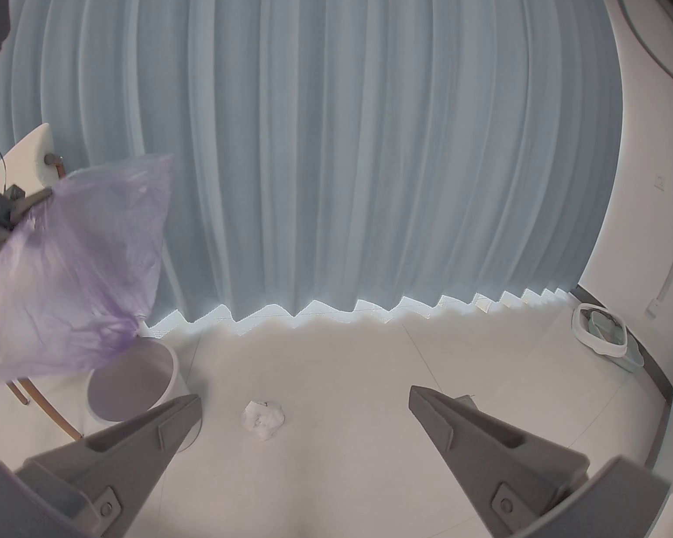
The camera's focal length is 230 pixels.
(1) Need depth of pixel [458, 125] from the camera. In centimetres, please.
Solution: It's 62.3 cm away.
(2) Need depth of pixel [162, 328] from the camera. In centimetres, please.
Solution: It's 71.1 cm away.
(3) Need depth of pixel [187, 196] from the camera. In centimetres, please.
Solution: It's 58.4 cm away.
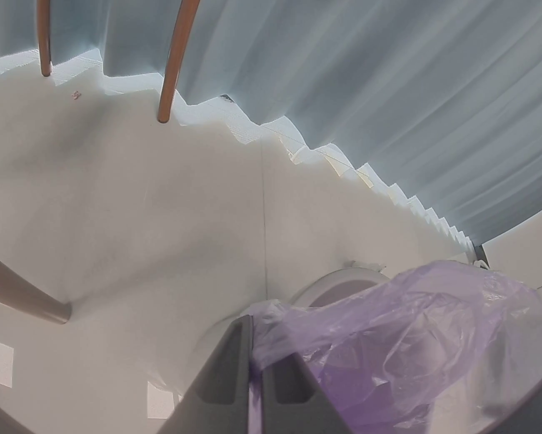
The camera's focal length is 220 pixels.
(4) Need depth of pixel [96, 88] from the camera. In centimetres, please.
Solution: It's 35.0 cm away.
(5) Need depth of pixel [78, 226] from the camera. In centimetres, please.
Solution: It's 25.1 cm away.
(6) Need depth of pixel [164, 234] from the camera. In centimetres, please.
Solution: It's 32.8 cm away.
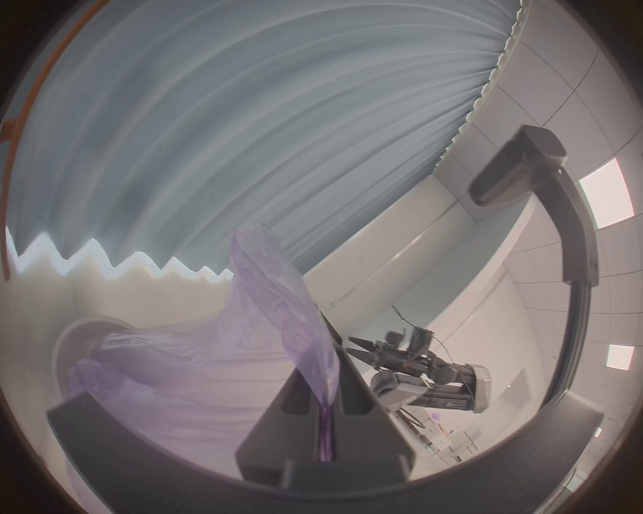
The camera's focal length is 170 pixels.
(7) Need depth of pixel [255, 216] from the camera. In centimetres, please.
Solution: It's 75.0 cm away.
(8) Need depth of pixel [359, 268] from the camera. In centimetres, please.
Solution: It's 222.7 cm away.
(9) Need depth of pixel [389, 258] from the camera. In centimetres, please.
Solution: It's 218.2 cm away.
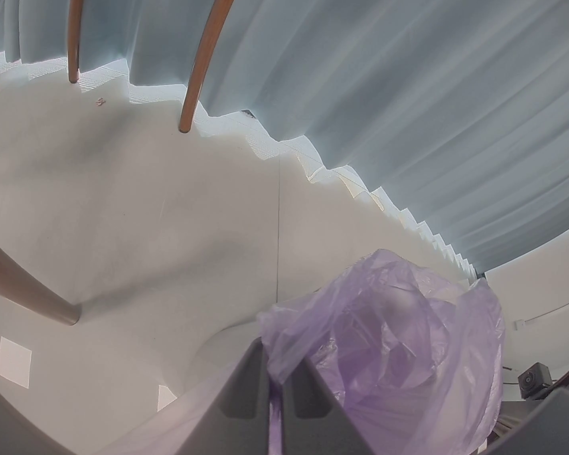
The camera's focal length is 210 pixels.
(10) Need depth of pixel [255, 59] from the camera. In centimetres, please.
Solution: It's 35.9 cm away.
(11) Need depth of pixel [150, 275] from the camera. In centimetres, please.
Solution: It's 26.5 cm away.
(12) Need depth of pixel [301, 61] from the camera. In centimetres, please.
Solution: It's 37.5 cm away.
